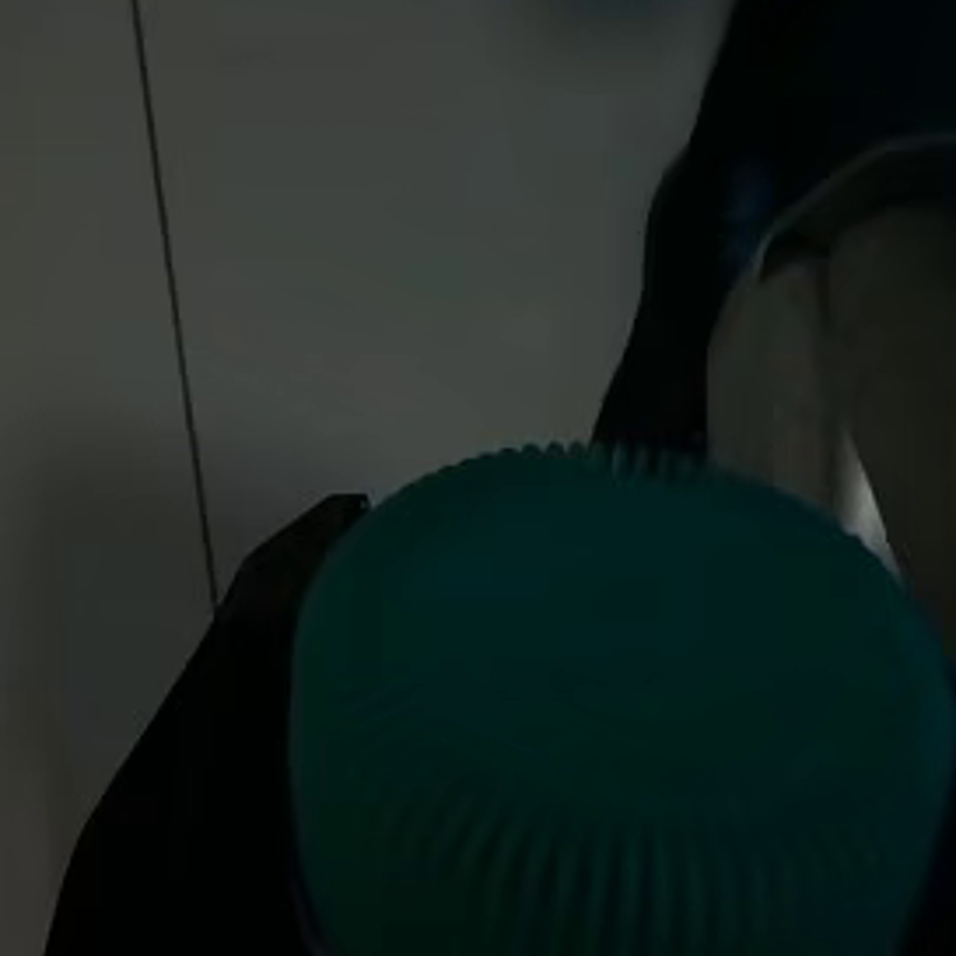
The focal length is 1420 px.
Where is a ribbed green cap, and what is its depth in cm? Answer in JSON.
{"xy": [628, 726], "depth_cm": 6.4}
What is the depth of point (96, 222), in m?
0.653
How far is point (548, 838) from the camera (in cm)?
6.1
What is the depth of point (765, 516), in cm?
7.6
